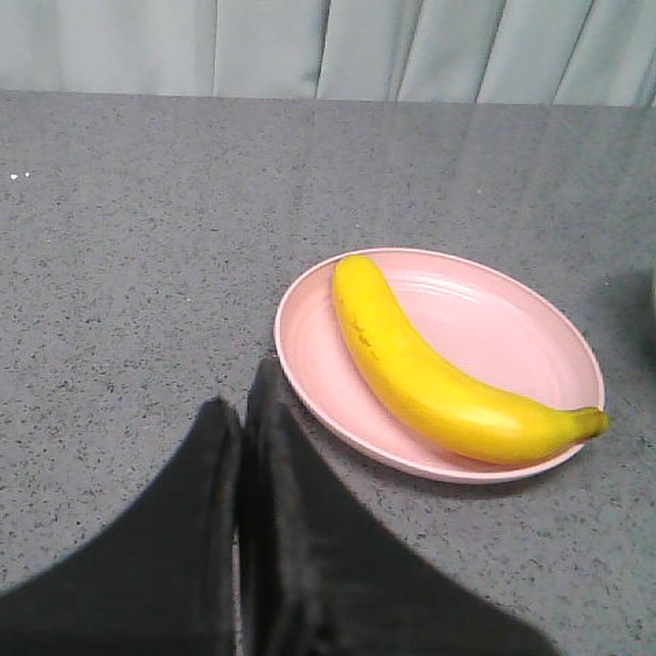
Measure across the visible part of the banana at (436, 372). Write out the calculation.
Actual size ≈ 15.0 cm
Endpoints: (335, 306), (556, 452)
Size in pixels = sqrt((556 - 335)^2 + (452 - 306)^2) = 265 px
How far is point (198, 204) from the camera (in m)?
0.57
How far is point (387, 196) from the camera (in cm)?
59.7
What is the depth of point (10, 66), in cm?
69.7
